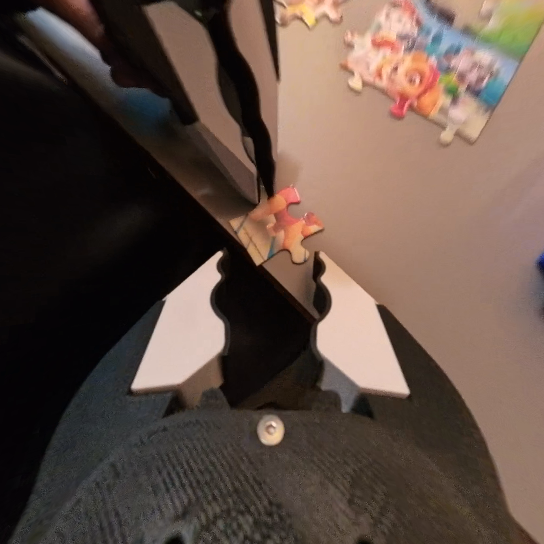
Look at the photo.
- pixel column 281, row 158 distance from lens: 182 mm.
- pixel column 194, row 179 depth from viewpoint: 175 mm.
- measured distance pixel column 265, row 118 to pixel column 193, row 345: 138 mm.
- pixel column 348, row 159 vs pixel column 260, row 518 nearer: Pixel column 260, row 518.
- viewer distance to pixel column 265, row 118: 140 mm.
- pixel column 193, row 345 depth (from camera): 73 mm.
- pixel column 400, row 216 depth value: 177 mm.
